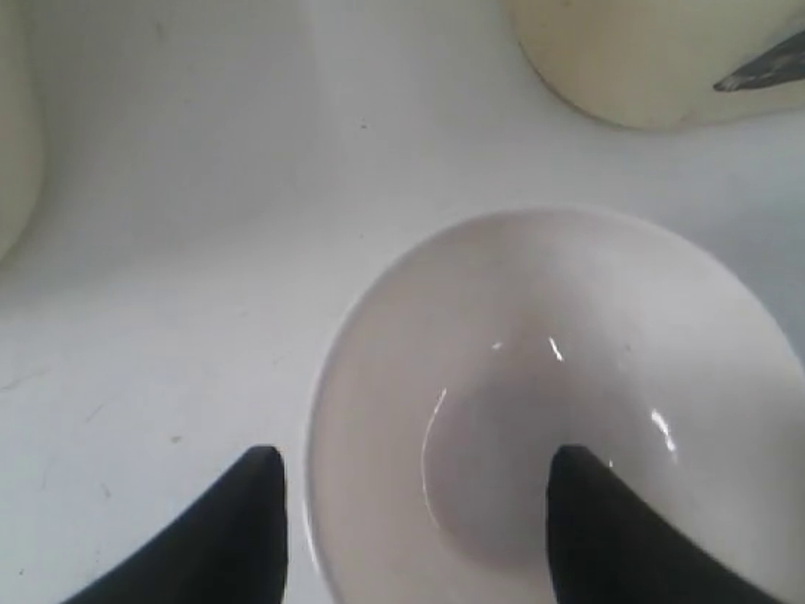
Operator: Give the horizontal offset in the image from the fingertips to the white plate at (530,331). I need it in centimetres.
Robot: Right: 3.4cm.
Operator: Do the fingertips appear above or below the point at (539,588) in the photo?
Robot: Above.
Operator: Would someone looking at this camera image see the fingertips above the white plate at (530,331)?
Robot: No.
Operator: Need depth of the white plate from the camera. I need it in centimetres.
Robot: 21.1cm.
